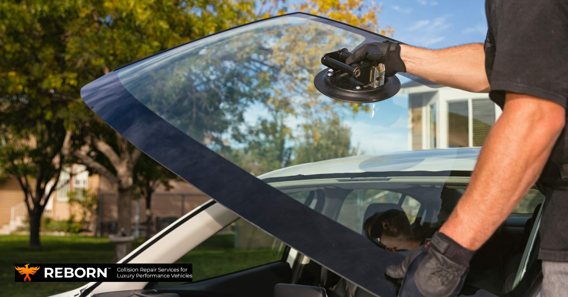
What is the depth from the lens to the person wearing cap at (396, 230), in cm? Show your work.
Edge pixels: (368, 239), (422, 239)
Actual size parallel to the image plane ≈ 17.9 cm
Size in pixels = 422 − 368 = 54 px
Focal length ≈ 460 px
Distance = focal length × actual size / size in pixels = 460 × 17.9 / 54 = 152.5 cm
